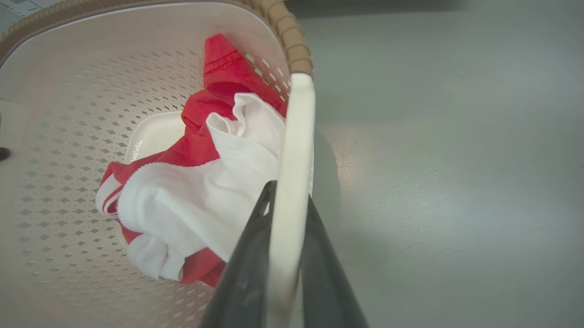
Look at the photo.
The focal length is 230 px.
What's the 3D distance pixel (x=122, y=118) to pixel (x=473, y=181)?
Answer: roughly 355 mm
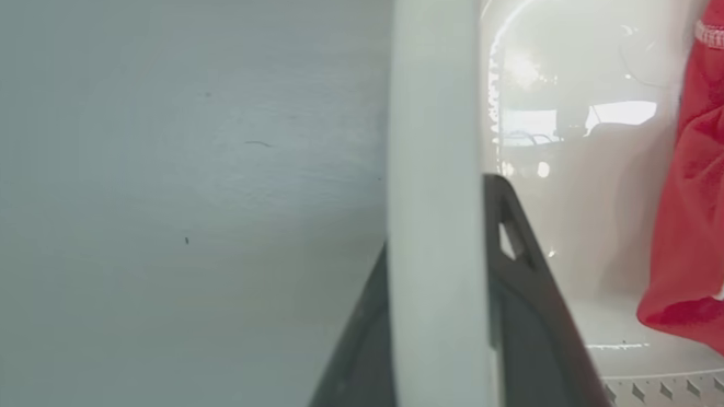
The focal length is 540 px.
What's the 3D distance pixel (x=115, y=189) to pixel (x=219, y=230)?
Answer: roughly 42 mm
